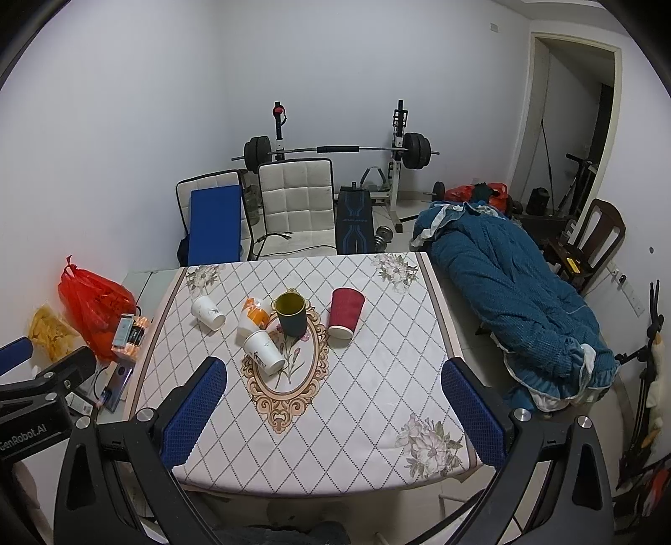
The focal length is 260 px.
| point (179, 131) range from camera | 113 centimetres |
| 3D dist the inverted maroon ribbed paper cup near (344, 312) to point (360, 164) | 204 centimetres |
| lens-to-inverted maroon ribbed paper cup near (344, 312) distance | 62 centimetres |
